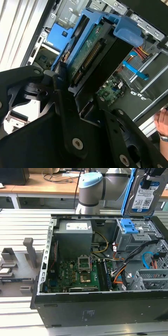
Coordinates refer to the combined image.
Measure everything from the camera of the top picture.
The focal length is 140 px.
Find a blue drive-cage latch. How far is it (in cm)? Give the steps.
Pixel: (59, 35)
Edge pixels: (53, 46), (63, 28)
Size in pixels = sqrt((63 - 53)^2 + (46 - 28)^2) = 21 px
Real size ≈ 4.2 cm
Distance from the camera = focal length * real size / size in pixels = 140 * 4.2 / 21 = 28.0 cm
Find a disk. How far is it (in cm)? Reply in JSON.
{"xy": [93, 45], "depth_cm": 11.6}
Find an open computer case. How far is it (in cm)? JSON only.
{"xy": [149, 26], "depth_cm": 26.1}
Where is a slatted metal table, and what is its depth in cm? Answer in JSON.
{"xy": [13, 35], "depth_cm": 44.7}
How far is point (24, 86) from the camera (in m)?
0.10
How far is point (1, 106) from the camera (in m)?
0.07
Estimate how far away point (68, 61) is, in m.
0.16
